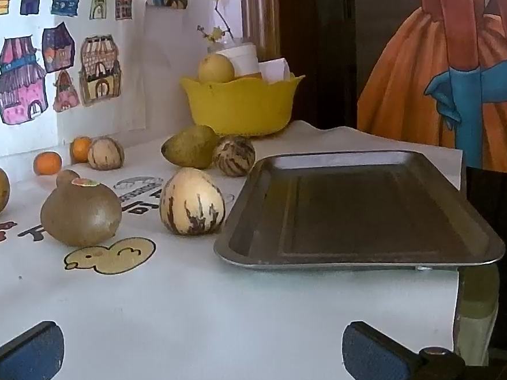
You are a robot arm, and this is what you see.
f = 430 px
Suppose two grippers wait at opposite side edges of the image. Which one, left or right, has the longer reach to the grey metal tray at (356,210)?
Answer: Left.
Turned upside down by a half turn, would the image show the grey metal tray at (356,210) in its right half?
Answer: No.
